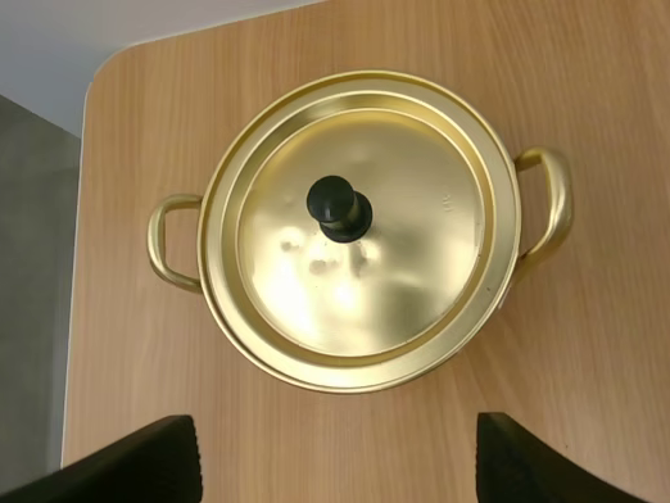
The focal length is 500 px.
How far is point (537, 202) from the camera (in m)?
0.308
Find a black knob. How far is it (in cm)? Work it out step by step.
Location: (343, 211)
Endpoints: (313, 184), (363, 234)
Apparent size = √((363 - 313)² + (234 - 184)²) = 71 px
Actual size ≈ 3.4 cm
Distance from the camera = focal length · actual size / apparent size = 500 · 3.4 / 71 = 23.9 cm
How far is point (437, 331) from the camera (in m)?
0.235
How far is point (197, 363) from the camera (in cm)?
34.1
